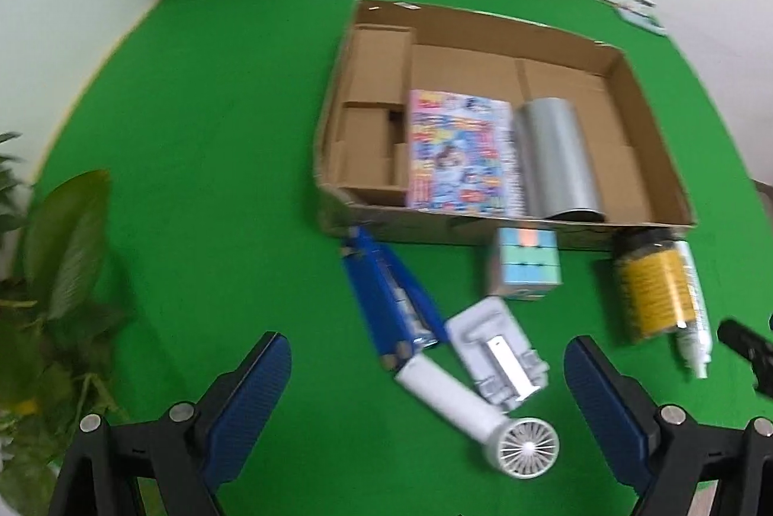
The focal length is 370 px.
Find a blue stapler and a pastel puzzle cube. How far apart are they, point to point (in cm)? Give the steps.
Blue stapler: pixel (402, 318), depth: about 29.0 cm
Pastel puzzle cube: pixel (524, 257), depth: about 31.3 cm
Gap across the image: about 11.6 cm
Depth gap = 31.3 - 29.0 = 2.3 cm
Straight-line distance = sqrt(gap across the image^2 + depth gap^2) = sqrt(11.6^2 + 2.3^2) = 11.8 cm
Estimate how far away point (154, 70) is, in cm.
43.9
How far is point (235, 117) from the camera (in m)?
0.41
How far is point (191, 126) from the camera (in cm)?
39.4
